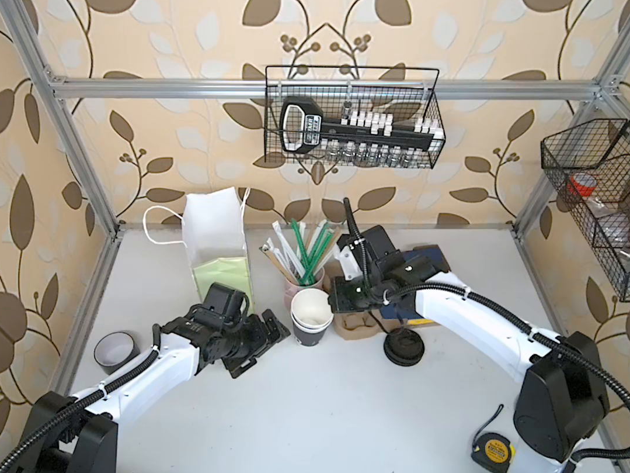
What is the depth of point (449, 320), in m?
0.580
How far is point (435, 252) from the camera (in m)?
1.105
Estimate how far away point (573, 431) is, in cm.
47.9
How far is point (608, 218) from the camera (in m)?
0.710
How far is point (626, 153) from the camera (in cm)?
83.8
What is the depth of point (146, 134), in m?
1.046
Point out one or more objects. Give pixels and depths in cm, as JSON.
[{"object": "black plastic cup lid", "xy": [403, 347], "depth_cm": 96.3}, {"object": "white wrapped straw", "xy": [291, 253], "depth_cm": 98.0}, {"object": "black tool in basket", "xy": [303, 130], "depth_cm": 86.1}, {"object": "red item in basket", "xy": [581, 184], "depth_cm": 89.0}]
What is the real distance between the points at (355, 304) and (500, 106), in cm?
59.9
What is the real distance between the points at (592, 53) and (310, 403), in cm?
92.9
